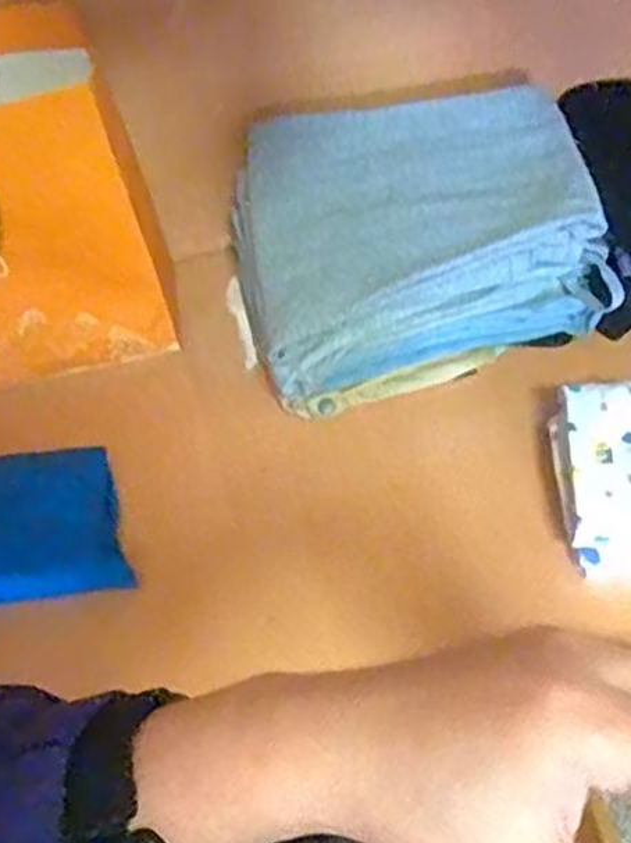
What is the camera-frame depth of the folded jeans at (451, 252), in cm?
86.9
